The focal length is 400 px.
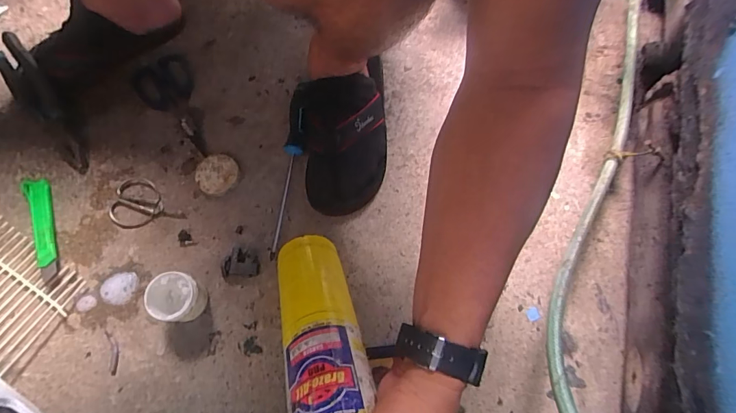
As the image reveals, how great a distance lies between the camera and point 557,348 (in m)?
0.387

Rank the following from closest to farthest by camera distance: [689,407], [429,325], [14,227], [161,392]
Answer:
[429,325], [689,407], [161,392], [14,227]

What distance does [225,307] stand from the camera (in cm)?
49.8

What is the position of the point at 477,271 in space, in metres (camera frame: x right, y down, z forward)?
(0.077, 0.046, 0.282)

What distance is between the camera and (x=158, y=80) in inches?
23.37

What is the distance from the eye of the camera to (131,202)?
1.773 ft

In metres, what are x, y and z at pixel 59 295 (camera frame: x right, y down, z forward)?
(-0.384, 0.111, 0.499)

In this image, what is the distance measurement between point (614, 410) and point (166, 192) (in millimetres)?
609

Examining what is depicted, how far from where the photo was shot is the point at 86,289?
505mm

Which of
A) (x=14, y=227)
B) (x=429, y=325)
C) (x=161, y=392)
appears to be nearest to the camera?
(x=429, y=325)

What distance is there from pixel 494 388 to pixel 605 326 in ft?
0.510

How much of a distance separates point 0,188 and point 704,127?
838 millimetres

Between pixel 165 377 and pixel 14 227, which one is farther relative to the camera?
pixel 14 227

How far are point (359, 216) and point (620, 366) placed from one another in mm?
355

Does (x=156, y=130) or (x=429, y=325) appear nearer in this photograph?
(x=429, y=325)

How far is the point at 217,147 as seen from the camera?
1.871 ft

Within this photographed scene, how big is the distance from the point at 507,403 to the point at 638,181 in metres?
0.326

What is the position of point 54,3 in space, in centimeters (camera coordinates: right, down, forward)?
(-51.1, -33.1, 65.4)

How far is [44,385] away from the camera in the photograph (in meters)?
0.469

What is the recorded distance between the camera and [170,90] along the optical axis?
0.583 m

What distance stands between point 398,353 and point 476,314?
17.2 centimetres

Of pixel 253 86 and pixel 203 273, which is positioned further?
pixel 253 86

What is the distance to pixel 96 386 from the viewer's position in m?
0.469
